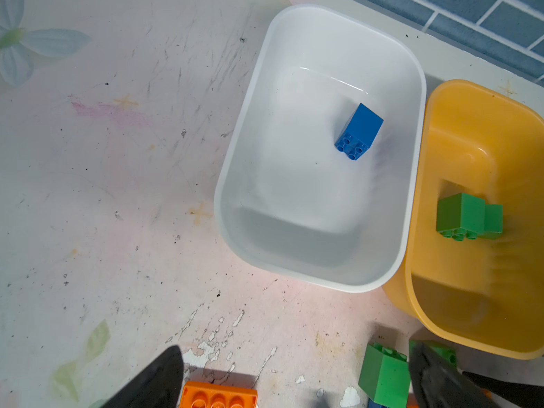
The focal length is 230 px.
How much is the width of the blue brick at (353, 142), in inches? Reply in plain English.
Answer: About 1.3 in, judging by the image.
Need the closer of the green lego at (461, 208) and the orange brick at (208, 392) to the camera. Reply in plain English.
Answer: The orange brick is nearer.
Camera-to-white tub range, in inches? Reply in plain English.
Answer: Depth: 9.9 in.
